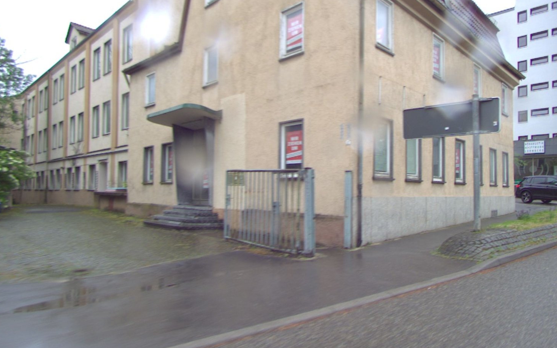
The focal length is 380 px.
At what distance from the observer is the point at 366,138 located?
885 cm

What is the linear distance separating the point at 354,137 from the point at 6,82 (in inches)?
1227

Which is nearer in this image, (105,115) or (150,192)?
(150,192)

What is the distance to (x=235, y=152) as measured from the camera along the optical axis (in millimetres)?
11820

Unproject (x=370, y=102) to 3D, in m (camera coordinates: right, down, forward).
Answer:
(2.22, -1.65, 8.99)

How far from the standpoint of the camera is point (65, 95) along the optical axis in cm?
2959

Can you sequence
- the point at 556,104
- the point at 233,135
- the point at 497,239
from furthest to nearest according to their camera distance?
the point at 556,104 → the point at 233,135 → the point at 497,239

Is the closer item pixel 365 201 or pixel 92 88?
pixel 365 201

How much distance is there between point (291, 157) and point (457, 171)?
242 inches

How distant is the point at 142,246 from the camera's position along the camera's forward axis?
29.4 feet

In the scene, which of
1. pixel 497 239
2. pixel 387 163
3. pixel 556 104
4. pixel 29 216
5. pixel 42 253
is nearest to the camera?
pixel 497 239

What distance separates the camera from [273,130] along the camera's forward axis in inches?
417

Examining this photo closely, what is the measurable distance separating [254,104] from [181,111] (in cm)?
265

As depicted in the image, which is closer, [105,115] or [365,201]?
[365,201]

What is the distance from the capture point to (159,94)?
51.4ft

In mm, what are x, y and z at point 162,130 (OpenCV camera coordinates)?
(-4601, -1670, 15293)

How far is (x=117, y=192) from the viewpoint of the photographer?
17.8m

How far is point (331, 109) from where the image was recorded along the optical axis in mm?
9066

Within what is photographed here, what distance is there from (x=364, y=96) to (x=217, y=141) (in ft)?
18.0

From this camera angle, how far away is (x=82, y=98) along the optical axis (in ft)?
88.4

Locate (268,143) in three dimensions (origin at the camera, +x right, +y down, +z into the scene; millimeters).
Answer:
(-273, -830, 10737)

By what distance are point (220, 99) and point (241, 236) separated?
5077 mm

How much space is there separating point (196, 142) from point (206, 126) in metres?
2.42
